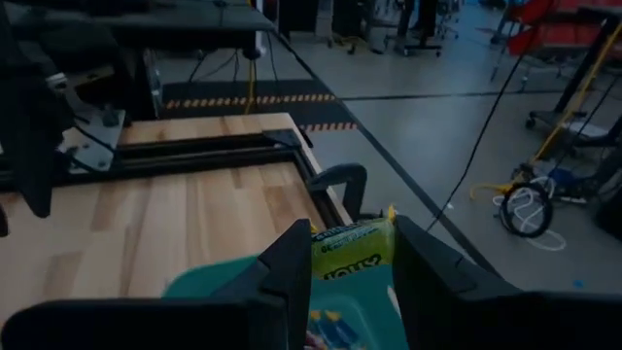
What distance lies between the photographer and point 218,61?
3.217 metres

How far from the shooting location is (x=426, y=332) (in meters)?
0.073

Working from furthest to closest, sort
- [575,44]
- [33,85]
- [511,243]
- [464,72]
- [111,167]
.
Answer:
[464,72], [575,44], [511,243], [111,167], [33,85]

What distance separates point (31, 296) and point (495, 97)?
3811 mm

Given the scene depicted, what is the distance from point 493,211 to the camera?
1822mm

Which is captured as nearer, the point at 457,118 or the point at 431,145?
the point at 431,145

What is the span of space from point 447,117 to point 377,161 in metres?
1.109

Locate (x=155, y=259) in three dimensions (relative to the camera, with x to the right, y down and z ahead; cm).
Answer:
(-18.4, 9.6, 36.8)

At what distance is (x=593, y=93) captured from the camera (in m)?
3.082

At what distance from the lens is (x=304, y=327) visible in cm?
8.5

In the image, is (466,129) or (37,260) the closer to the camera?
(37,260)

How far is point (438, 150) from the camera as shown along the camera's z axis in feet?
7.585

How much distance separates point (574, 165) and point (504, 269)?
1.372m

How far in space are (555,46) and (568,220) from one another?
7.452 feet

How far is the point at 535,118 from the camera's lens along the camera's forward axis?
9.116 ft

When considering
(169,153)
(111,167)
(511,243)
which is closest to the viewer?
(111,167)

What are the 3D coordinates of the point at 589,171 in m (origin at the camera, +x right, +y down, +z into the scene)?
(1.960, -0.037, 2.222)

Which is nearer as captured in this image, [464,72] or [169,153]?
[169,153]

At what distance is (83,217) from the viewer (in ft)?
1.332

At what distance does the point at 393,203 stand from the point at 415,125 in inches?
41.85

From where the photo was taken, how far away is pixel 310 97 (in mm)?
2824

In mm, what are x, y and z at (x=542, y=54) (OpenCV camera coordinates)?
(2401, -1277, 3277)

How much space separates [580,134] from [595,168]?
1.014ft
